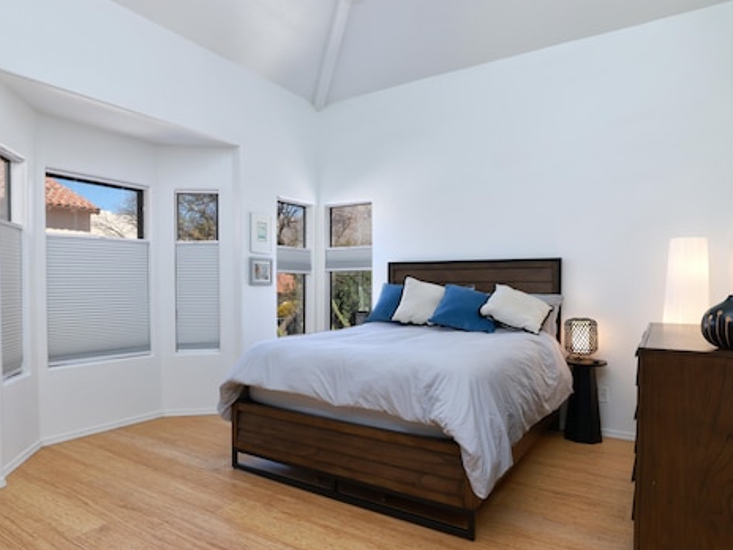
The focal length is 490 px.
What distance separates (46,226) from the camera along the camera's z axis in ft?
11.6

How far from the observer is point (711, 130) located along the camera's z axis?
12.4 feet

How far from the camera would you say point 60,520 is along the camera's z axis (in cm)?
229

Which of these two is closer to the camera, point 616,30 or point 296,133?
point 616,30

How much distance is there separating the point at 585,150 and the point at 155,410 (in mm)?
4251

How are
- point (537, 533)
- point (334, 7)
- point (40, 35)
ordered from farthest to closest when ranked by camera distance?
point (334, 7)
point (40, 35)
point (537, 533)

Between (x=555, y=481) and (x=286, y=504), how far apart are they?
63.5 inches

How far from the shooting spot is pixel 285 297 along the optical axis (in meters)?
5.16

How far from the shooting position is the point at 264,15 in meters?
4.22

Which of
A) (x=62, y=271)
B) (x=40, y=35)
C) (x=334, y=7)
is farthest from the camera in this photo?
(x=334, y=7)

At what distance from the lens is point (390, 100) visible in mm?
5085

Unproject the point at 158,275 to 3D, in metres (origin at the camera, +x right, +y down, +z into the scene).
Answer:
(-1.87, 0.01, 4.29)

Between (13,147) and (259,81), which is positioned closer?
(13,147)

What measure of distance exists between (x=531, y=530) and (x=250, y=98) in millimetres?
4092

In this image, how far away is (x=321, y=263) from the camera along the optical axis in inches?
215

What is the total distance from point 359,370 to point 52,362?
8.46 ft

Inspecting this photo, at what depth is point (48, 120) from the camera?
3.55m

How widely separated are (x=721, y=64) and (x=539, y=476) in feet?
10.3

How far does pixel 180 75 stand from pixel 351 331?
8.13 ft

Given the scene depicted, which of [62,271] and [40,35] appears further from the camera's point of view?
[62,271]

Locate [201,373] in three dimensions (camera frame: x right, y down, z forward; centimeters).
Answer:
(-153, 91, 440)

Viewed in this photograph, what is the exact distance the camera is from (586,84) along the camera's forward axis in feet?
13.8

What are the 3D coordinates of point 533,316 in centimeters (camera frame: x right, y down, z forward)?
(119, 31, 370)
